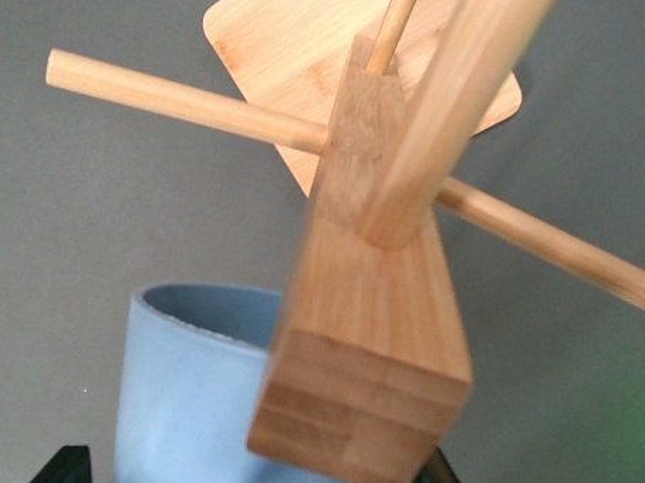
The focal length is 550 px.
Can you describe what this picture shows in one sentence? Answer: A light wooden stand with round pegs, seen from above, rises from a square wooden base with a blue cup beside it on a plain grey surface.
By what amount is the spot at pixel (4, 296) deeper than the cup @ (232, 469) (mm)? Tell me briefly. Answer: Around 384 millimeters, I think.
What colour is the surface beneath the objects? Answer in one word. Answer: Grey
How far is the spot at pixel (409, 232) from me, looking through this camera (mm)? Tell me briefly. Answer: About 100 millimeters.
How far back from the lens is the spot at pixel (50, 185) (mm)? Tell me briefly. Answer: Looks like 438 millimeters.
